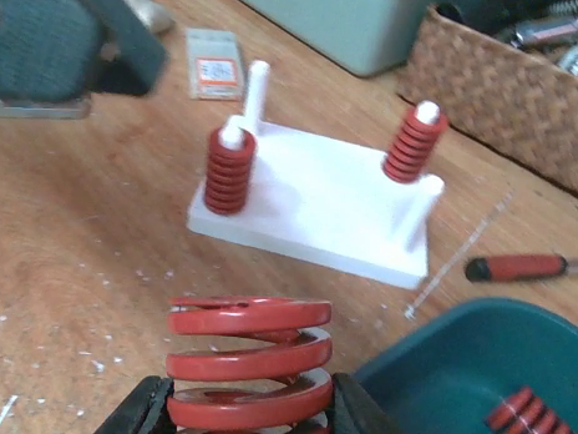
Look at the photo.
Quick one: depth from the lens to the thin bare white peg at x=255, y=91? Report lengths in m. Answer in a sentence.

From where the picture was taken, the thin bare white peg at x=255, y=91 is about 0.346m away.

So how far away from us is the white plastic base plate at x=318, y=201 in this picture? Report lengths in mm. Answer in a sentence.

The depth of the white plastic base plate at x=318, y=201 is 344mm.

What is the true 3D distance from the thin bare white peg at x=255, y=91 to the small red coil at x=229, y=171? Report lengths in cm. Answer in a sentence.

Taking depth into account, the thin bare white peg at x=255, y=91 and the small red coil at x=229, y=171 are 8.6cm apart.

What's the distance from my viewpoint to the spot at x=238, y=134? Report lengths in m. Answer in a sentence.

From where the picture was taken, the spot at x=238, y=134 is about 0.284m away.

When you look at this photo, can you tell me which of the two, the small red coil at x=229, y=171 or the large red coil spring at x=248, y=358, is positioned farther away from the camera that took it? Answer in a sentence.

Comparing the large red coil spring at x=248, y=358 and the small red coil at x=229, y=171, the more distant object is the small red coil.

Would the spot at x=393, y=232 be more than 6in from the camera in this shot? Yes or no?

Yes.

